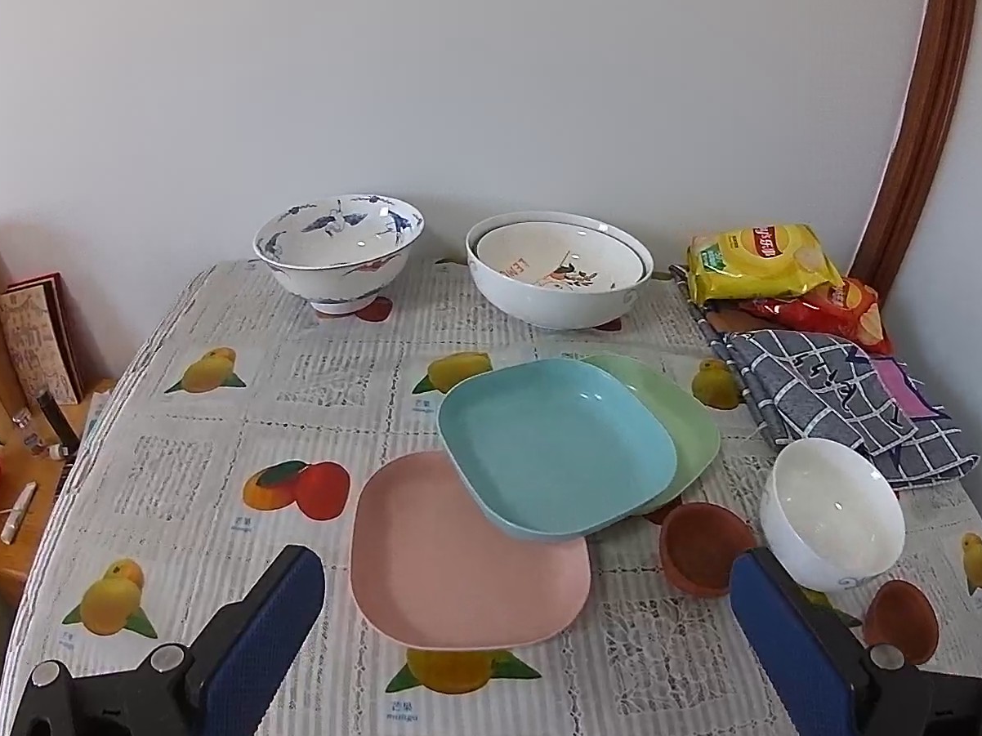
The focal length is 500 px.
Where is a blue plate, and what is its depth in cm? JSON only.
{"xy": [557, 452], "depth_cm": 34.7}
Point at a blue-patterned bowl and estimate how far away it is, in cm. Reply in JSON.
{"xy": [334, 252], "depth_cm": 53.6}
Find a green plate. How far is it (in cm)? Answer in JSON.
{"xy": [684, 418], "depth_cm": 41.0}
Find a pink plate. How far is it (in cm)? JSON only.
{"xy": [439, 577], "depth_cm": 29.9}
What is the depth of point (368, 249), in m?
0.542
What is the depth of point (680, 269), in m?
0.614
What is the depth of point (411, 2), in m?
0.403
